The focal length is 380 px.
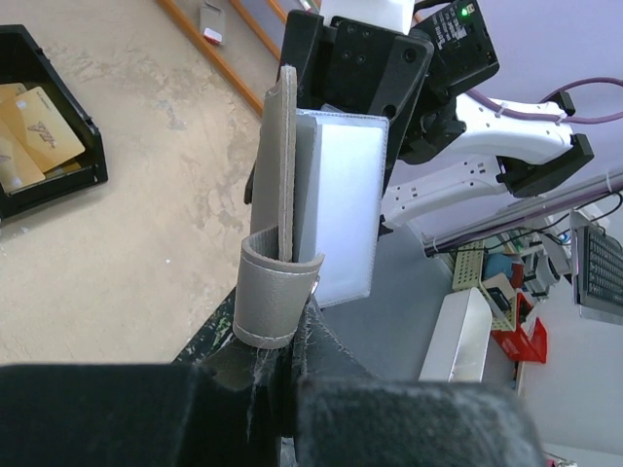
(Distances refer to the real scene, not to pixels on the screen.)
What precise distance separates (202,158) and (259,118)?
17.6 cm

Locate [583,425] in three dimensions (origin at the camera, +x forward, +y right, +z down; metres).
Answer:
(2.451, 1.750, 1.236)

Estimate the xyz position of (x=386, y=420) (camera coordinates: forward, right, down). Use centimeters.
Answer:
(3.2, 0.6, 1.5)

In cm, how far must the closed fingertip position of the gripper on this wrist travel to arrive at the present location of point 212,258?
45.1

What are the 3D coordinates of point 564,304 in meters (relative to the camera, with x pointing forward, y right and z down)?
(3.216, 2.127, 0.577)

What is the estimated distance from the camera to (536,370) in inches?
116.87

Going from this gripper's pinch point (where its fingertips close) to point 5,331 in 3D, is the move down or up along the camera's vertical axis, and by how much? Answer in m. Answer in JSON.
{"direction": "down", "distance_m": 0.072}

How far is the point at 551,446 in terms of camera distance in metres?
2.495

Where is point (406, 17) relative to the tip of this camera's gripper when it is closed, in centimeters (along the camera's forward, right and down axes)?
(8.8, 6.5, -16.3)

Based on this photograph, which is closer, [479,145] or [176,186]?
[479,145]

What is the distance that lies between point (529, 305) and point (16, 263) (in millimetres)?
3396

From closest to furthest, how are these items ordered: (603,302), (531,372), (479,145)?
(479,145) < (603,302) < (531,372)

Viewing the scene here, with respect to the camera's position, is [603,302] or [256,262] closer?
[256,262]

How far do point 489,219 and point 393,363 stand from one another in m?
0.415

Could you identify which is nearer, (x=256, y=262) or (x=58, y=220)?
(x=256, y=262)

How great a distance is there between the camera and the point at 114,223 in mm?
490

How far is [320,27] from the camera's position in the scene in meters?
0.233

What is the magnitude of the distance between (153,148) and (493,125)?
462 mm

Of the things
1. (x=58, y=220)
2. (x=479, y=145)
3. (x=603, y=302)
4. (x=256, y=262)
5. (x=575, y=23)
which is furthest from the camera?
(x=603, y=302)

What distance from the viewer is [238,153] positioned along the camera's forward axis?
26.56 inches

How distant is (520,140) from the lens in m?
0.422

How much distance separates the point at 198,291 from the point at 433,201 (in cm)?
37.6

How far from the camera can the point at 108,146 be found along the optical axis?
51.8 centimetres

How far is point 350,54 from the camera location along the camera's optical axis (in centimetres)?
23.7

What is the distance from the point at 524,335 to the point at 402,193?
2.837 meters

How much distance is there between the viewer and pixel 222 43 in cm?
73.1

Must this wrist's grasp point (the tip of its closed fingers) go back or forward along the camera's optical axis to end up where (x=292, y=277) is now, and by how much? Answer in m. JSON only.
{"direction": "back", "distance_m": 0.055}
